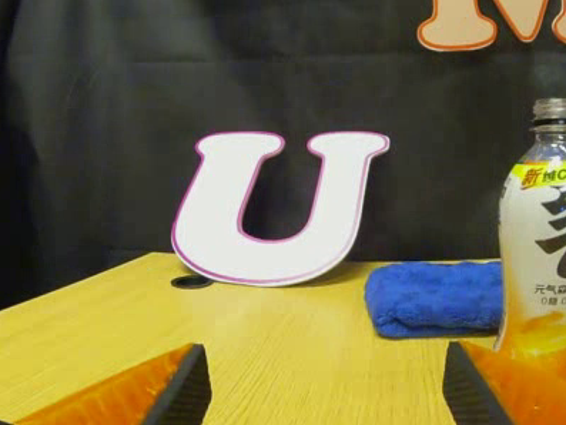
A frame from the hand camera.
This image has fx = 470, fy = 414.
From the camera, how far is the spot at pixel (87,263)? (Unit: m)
Looks like 0.796 meters.
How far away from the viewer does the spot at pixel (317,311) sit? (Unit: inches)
It's 18.7 inches away.
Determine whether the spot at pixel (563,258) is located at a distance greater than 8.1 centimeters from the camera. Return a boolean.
true
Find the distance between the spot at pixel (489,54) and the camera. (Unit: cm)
63.8 centimeters.
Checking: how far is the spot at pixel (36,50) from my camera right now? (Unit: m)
That's 0.715 meters.
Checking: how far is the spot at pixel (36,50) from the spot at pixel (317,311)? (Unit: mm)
roughly 712 millimeters
